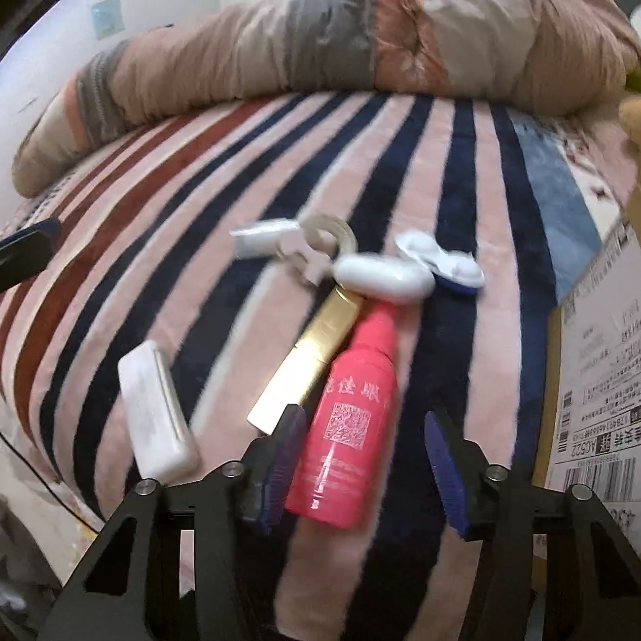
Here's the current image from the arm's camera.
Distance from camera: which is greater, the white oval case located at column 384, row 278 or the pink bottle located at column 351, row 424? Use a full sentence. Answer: Comparing the white oval case located at column 384, row 278 with the pink bottle located at column 351, row 424, the object at greater depth is the white oval case.
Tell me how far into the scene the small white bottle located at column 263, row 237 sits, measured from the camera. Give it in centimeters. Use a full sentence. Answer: The distance from the camera to the small white bottle located at column 263, row 237 is 18.7 centimeters.
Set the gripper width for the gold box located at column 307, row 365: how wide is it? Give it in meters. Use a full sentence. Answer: To grasp the gold box located at column 307, row 365, the gripper must open about 0.020 meters.
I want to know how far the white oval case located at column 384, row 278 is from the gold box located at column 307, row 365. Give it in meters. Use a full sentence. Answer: From the white oval case located at column 384, row 278 to the gold box located at column 307, row 365 it is 0.060 meters.
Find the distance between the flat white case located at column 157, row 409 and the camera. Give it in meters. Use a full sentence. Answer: The camera is separated from the flat white case located at column 157, row 409 by 0.130 meters.
